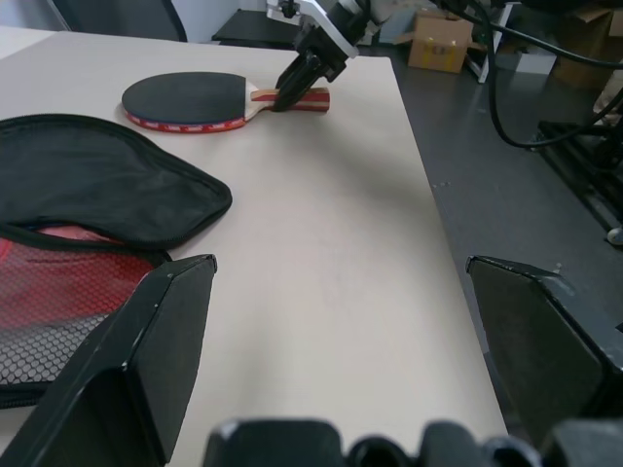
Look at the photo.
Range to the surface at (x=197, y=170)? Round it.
Approximately 0.34 m.
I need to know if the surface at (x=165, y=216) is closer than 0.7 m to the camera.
yes
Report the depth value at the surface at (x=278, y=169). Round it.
Close to 0.38 m.
